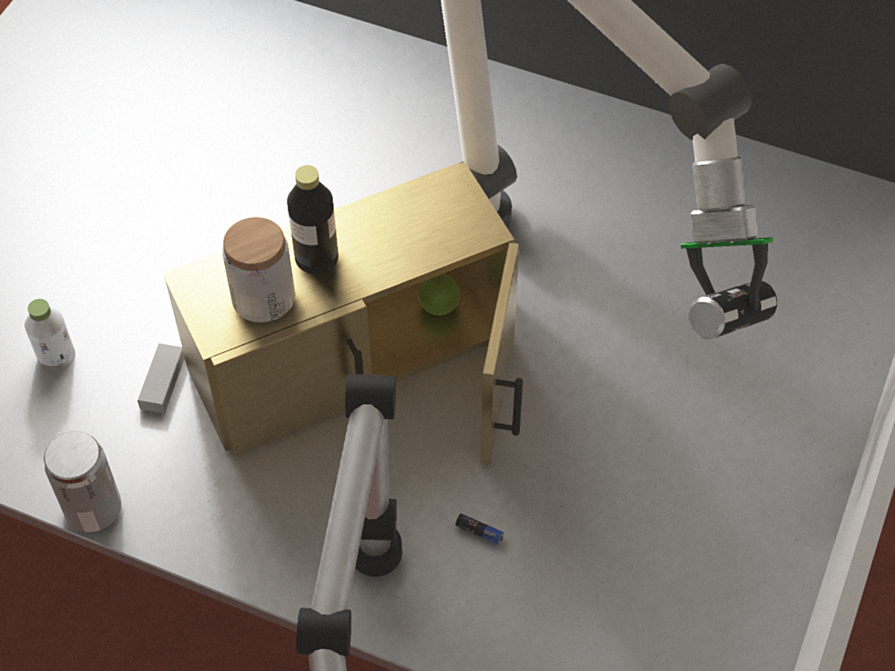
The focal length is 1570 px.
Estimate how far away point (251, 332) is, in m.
2.034
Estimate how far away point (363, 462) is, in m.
1.873
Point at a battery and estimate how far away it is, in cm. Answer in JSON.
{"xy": [479, 529], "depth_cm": 211.4}
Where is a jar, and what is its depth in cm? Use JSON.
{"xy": [258, 269], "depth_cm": 194.8}
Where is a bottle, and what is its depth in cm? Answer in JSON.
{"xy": [312, 223], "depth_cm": 199.8}
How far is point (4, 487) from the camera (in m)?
2.172
